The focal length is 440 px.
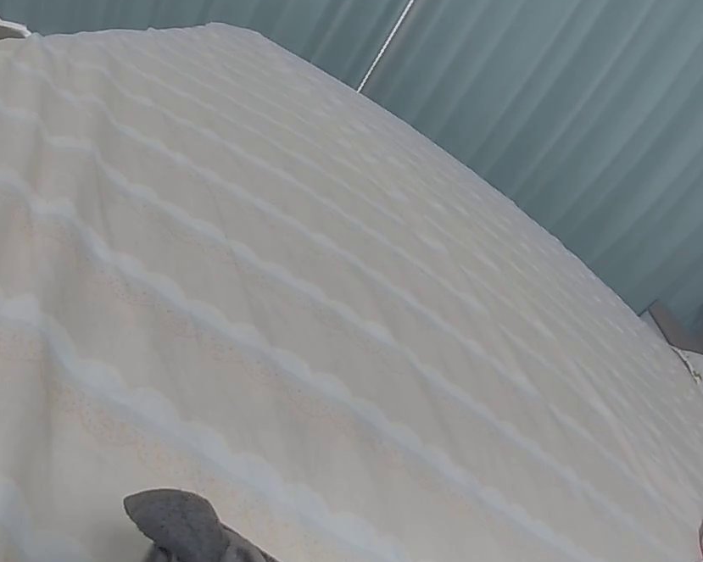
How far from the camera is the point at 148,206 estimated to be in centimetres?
28.1

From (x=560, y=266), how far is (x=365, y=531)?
2.888 feet

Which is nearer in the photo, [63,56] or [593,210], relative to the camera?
[63,56]

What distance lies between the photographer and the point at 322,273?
0.346 meters

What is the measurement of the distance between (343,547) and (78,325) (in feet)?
0.550

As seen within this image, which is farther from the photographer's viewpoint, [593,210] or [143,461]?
[593,210]

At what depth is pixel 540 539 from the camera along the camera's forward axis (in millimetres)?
290

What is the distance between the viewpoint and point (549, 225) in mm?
1508

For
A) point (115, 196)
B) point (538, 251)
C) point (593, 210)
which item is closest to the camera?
point (115, 196)

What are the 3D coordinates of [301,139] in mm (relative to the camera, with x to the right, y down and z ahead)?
(-57, -180, 556)

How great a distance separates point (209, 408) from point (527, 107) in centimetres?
141.0

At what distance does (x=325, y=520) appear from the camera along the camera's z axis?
0.640 ft

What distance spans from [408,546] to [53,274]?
237 mm

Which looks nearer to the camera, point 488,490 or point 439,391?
point 488,490

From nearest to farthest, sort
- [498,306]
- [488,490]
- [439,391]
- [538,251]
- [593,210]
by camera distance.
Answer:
[488,490] → [439,391] → [498,306] → [538,251] → [593,210]

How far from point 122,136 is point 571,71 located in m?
1.357

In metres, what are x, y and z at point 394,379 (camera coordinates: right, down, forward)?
(0.031, 0.066, 0.306)

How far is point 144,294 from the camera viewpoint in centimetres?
22.3

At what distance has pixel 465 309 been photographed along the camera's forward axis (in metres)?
0.463

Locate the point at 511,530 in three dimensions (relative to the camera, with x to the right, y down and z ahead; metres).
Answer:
(0.117, 0.161, 0.277)

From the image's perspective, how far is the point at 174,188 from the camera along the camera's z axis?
12.39 inches

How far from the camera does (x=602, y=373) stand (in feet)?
2.075

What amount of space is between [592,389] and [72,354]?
595mm
